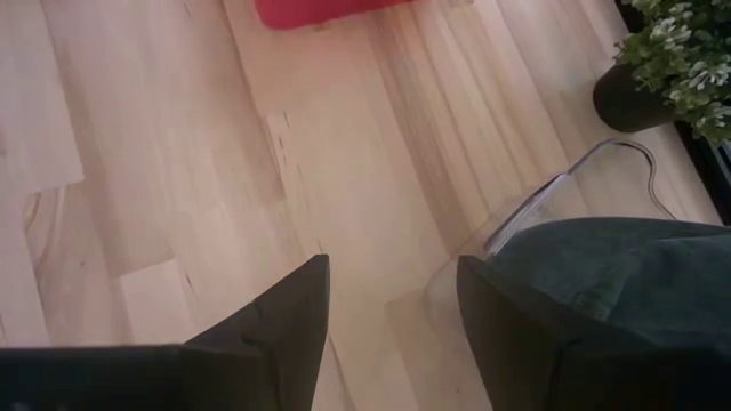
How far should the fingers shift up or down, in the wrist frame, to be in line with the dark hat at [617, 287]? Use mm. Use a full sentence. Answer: Seen from the wrist camera, the dark hat at [617, 287] sits off the gripper axis vertically, at 56 mm down.
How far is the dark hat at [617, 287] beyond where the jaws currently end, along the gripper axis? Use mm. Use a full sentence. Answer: The gripper's remaining advance to be level with the dark hat at [617, 287] is 78 mm.
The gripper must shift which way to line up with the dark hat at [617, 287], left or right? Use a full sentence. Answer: In this image, the dark hat at [617, 287] sits on the gripper's right.
